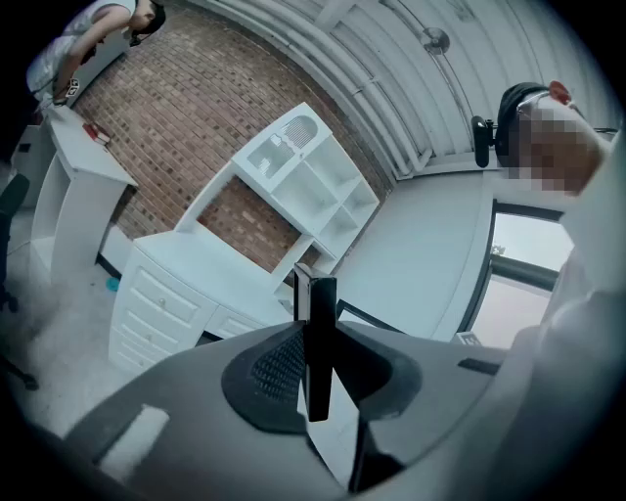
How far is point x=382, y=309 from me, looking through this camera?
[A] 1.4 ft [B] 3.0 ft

B

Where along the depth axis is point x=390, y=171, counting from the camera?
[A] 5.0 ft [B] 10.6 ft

A

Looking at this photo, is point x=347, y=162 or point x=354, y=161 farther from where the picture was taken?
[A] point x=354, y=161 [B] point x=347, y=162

A

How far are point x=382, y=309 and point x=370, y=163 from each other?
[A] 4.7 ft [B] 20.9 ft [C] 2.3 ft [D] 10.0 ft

A

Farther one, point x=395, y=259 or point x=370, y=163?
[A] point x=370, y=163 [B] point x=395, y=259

A

